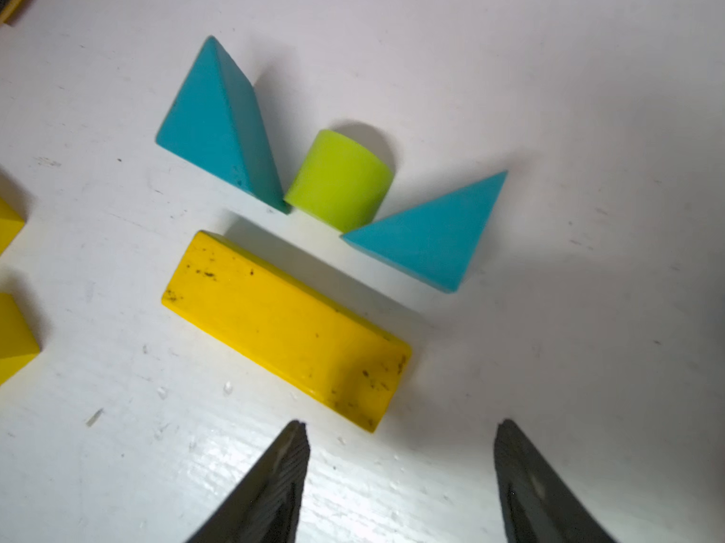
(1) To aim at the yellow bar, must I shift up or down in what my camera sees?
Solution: Up
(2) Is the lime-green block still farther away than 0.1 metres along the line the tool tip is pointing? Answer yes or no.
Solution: No
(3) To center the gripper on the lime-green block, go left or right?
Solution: Left
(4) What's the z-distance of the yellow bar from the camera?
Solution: Approximately 0.114 metres
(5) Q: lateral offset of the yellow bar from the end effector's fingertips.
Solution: 0.041 metres left
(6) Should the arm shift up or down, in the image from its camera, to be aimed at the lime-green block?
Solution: Up
